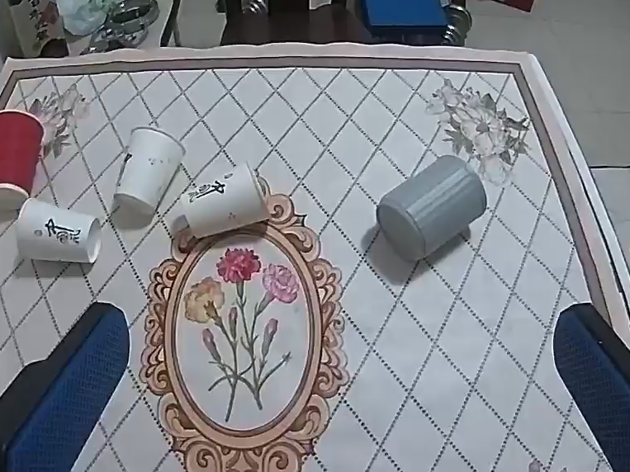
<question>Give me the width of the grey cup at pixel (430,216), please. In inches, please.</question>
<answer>The physical width of the grey cup at pixel (430,216) comes out to 3.3 inches.</answer>
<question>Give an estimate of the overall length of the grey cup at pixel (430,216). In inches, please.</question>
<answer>The physical length of the grey cup at pixel (430,216) comes to roughly 4.8 inches.</answer>
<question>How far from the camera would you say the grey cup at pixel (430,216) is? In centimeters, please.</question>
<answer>From the viewpoint of this photo, the grey cup at pixel (430,216) is 51.9 centimeters away.</answer>
